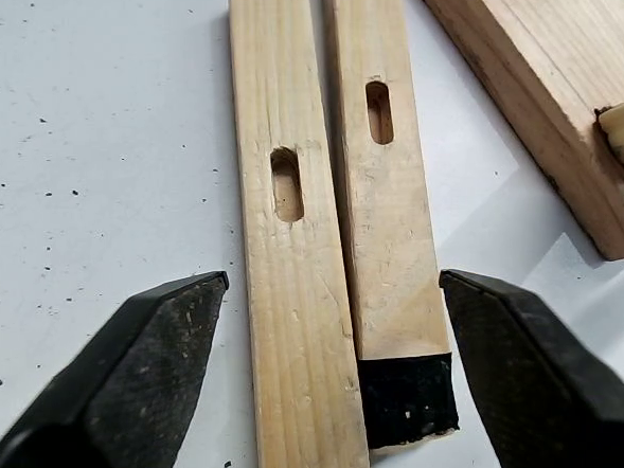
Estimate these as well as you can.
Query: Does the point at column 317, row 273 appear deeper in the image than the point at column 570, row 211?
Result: No
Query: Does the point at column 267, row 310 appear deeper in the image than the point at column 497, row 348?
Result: Yes
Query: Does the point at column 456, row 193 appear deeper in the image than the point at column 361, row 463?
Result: Yes
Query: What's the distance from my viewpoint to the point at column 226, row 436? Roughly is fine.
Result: I'd say 111mm.
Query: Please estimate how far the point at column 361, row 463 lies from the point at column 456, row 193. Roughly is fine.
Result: About 126mm.
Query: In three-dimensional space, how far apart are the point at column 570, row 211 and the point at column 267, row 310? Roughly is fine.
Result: About 168mm apart.
